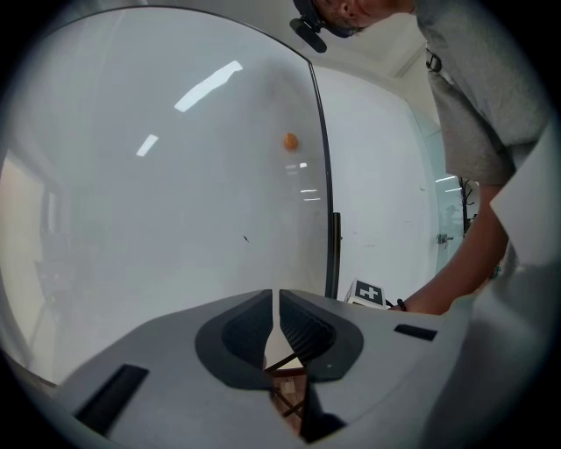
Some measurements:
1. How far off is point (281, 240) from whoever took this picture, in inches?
8.4 inches.
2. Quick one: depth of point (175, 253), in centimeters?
12.6 centimeters.
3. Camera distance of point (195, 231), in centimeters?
13.9 centimeters.
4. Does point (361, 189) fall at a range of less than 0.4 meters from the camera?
No.
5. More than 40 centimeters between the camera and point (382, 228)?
Yes.
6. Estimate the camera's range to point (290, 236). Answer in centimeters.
22.4 centimeters.
